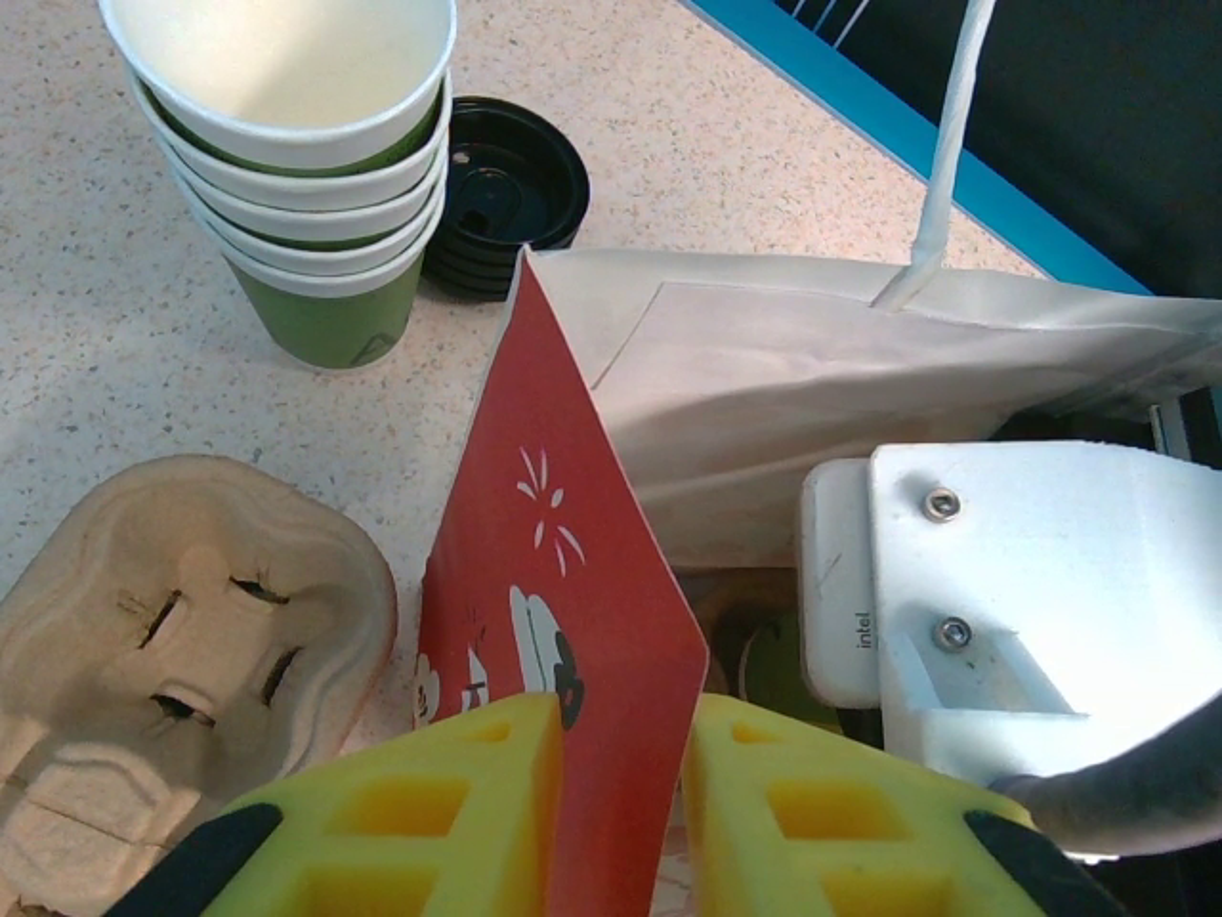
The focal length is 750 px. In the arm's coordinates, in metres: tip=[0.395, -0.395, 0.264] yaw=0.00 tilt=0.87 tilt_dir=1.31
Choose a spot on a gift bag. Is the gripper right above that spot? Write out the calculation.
Gift bag: at (745, 371)
Where the gripper would land: (620, 730)
Gap right in the image ≈ 0.027 m
Gap up in the image ≈ 0.060 m
Image right, in the arm's axes = (cos(yaw), sin(yaw)) = (cos(0.00), sin(0.00)) = (1.000, 0.000)
Image up, in the arm's axes = (-sin(yaw), cos(yaw)) = (0.000, 1.000)
Move = gap right × image right + gap up × image up = 0.027 × (1.000, 0.000) + 0.060 × (0.000, 1.000) = (0.027, 0.060) m
Goal = tip + move = (0.395, -0.395) + (0.027, 0.060) = (0.422, -0.335) m
Length of the move = √(0.027² + 0.060²) = 0.066 m
Lined up (within 0.02 m)? 0.066 ≥ 0.02, so no
